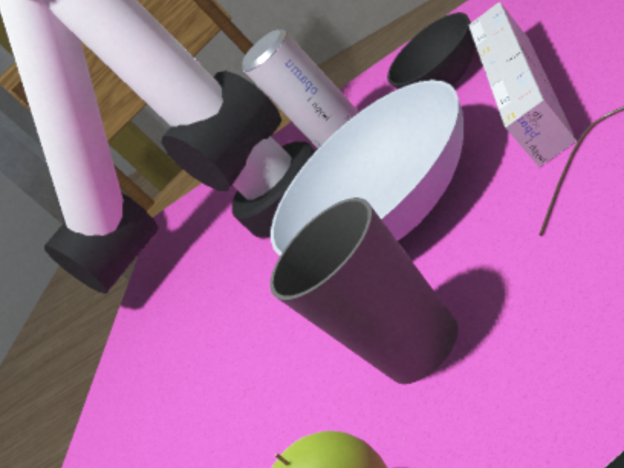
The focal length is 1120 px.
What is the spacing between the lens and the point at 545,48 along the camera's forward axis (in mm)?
957

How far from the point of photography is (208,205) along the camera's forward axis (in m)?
1.255

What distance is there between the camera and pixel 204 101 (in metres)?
1.025

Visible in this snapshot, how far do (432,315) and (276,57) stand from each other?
0.369 m

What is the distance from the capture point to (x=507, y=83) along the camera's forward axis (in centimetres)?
85.5

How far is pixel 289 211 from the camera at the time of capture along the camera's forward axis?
983mm

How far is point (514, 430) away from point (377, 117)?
1.364 feet

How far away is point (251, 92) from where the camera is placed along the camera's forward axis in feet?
3.417

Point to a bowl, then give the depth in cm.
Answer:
(435,51), 107.9 cm

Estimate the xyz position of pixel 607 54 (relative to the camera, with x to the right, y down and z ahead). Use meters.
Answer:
(0.235, -0.143, 0.874)

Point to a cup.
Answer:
[364,292]

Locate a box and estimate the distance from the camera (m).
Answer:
(520,86), 0.836 m

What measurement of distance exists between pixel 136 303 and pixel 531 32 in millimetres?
498

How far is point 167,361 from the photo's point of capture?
3.442 feet

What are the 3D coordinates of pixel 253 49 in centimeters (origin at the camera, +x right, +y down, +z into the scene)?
(-5.4, -17.1, 105.1)

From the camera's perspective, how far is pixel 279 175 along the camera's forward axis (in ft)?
3.496
